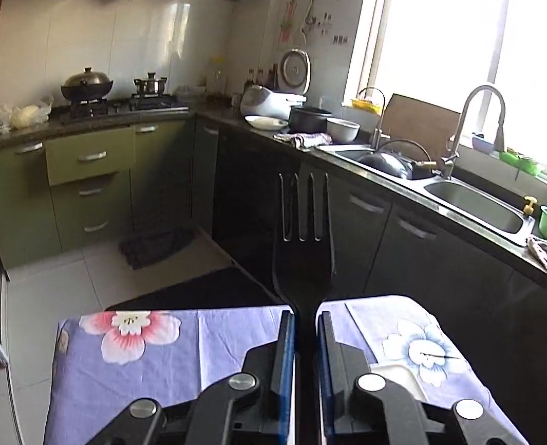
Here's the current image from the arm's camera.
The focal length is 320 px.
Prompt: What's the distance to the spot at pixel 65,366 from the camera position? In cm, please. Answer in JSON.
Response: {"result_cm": 32.5}

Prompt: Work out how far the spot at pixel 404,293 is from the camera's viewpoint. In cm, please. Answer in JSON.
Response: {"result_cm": 89.5}

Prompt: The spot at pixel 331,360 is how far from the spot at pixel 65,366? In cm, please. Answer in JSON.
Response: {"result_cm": 41.0}

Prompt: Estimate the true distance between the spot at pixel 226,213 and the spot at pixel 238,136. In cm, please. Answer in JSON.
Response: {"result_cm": 43.6}

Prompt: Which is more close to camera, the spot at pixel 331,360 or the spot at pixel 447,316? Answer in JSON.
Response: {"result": "spot at pixel 331,360"}

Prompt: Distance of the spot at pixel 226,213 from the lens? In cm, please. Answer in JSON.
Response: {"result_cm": 166.4}

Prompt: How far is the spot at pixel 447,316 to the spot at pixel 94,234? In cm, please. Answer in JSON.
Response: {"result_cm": 175.6}

